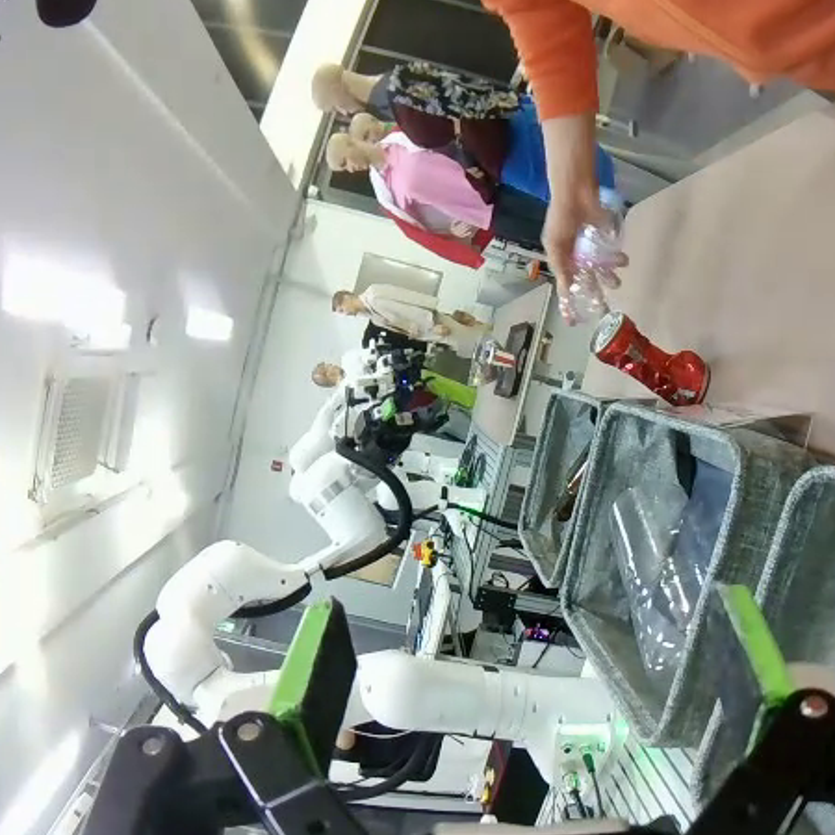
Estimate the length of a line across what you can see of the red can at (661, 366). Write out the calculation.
Actual span ≈ 12.8 cm
Edges: (597, 331), (706, 391)
Apparent span = √((706 - 597)² + (391 - 331)²) = 124 px
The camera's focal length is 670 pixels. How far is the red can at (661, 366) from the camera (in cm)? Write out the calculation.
Distance = focal length · actual span / apparent span = 670 · 12.8 / 124 = 69.2 cm
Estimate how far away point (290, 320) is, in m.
5.54
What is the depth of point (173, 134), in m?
2.87
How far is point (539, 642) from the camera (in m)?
2.65
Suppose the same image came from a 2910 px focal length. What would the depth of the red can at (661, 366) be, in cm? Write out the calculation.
Distance = focal length · actual span / apparent span = 2910 · 12.8 / 124 = 300.4 cm
